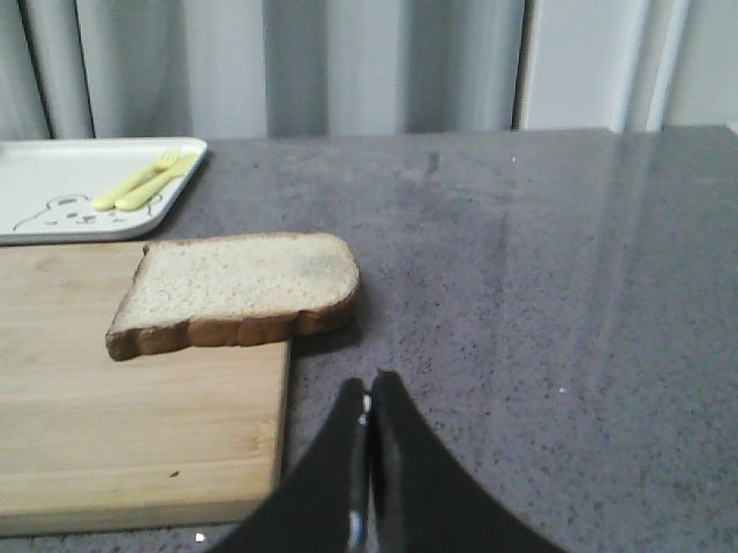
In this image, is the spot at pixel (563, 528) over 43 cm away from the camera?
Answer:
nope
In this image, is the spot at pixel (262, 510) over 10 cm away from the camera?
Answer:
nope
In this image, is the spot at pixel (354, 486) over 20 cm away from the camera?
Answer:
nope
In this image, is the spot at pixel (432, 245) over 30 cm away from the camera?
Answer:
yep
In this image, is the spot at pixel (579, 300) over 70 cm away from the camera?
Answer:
nope
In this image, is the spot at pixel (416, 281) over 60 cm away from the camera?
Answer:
nope
